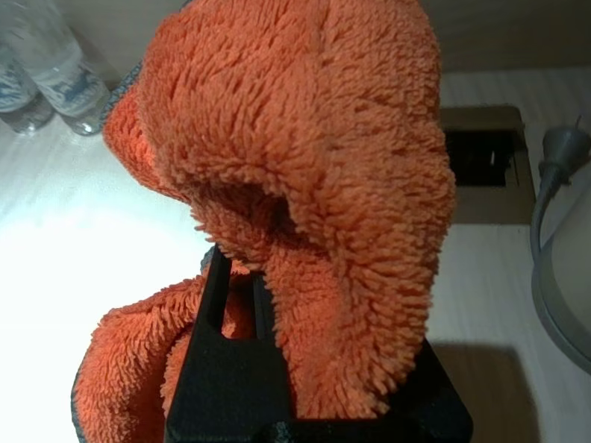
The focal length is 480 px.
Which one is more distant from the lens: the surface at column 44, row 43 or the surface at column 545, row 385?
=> The surface at column 44, row 43
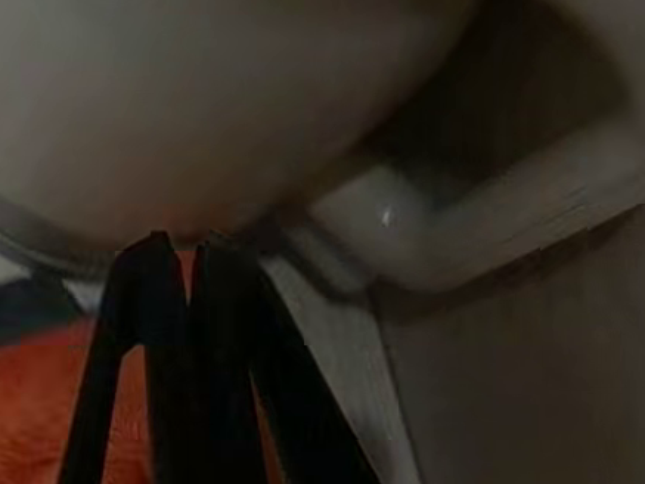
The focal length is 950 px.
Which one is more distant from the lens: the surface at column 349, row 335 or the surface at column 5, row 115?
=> The surface at column 349, row 335
